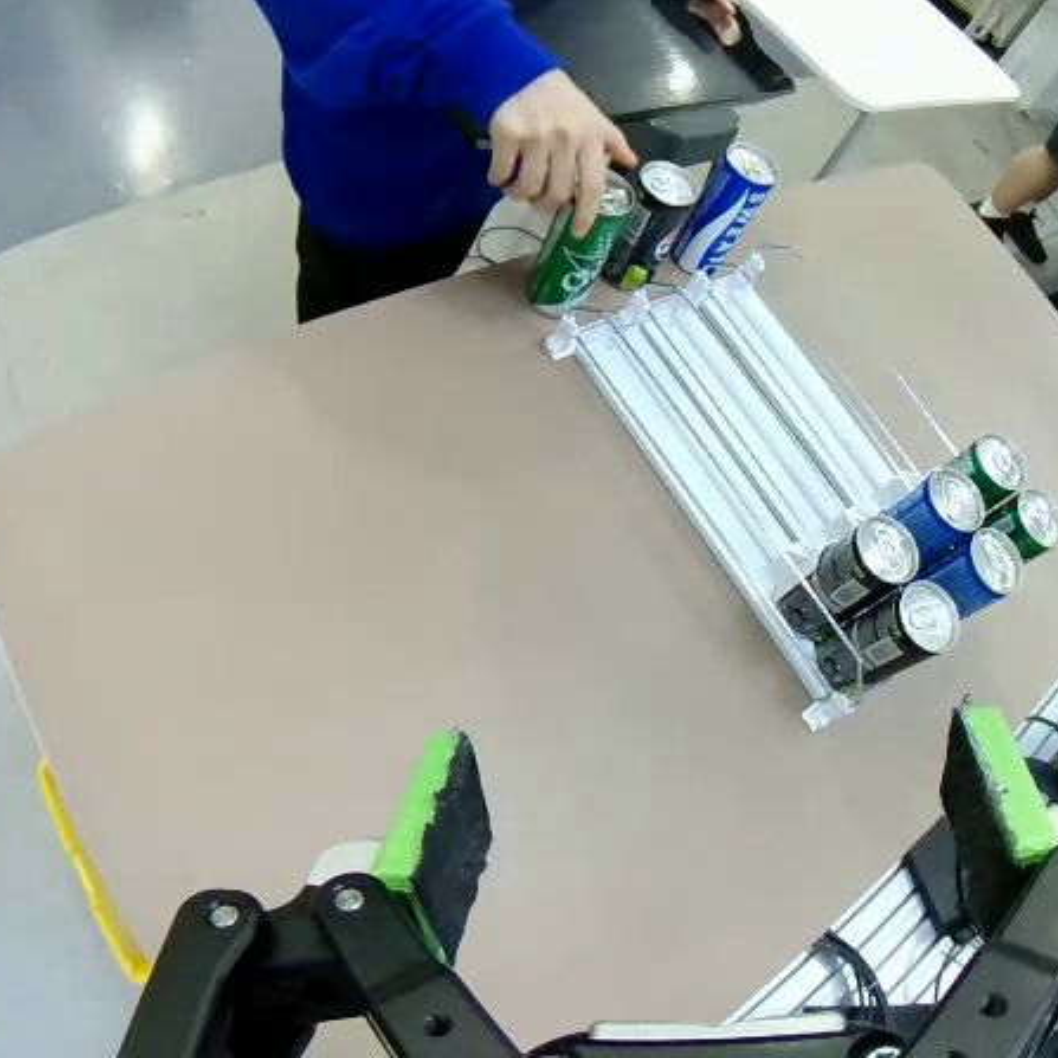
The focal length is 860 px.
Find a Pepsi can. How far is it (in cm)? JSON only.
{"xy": [943, 512], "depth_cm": 58.7}
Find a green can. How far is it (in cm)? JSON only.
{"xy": [995, 465], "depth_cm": 63.0}
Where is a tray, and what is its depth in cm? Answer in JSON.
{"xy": [607, 5], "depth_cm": 77.6}
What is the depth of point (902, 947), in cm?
73.1
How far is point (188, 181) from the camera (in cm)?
165.6
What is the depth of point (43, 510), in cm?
48.1
